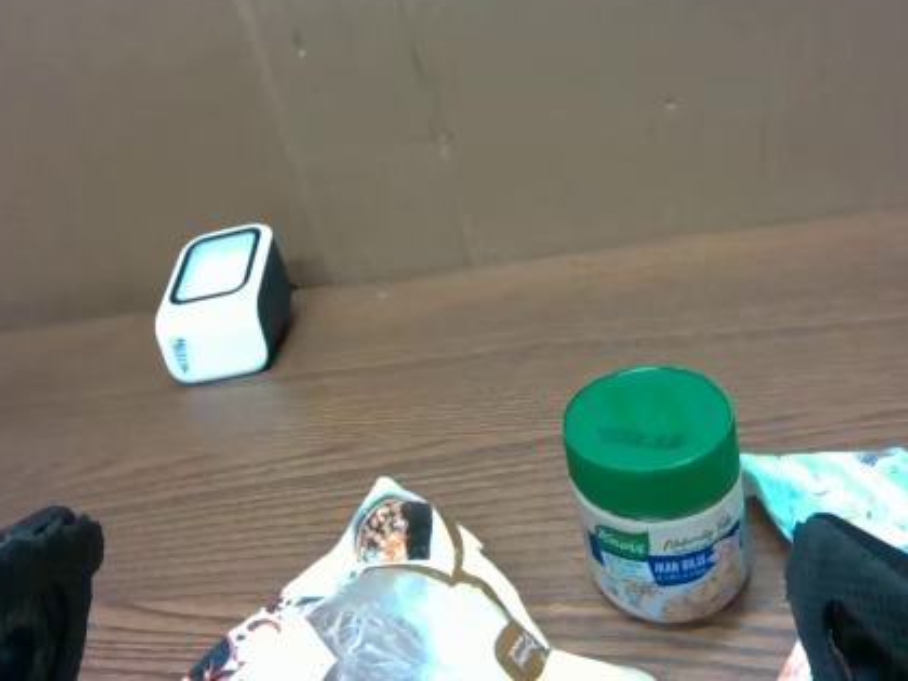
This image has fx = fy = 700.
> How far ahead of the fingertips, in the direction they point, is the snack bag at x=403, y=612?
Measured along the approach axis, the fingertips are short of the snack bag at x=403, y=612 by 13.0 cm.
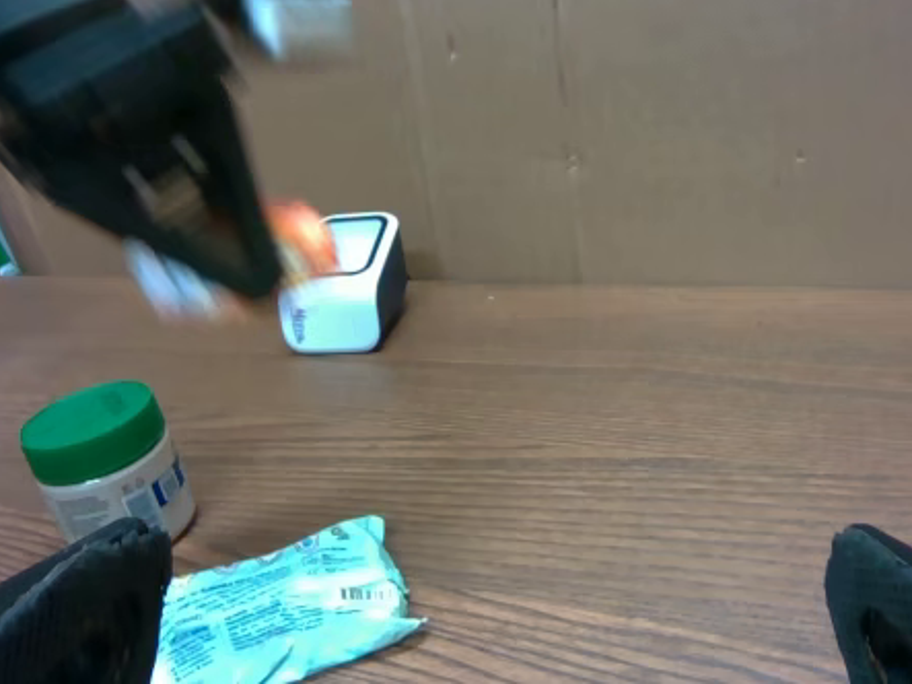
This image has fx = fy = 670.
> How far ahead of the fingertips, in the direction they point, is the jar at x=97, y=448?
Measured along the approach axis, the fingertips are short of the jar at x=97, y=448 by 20.5 cm.
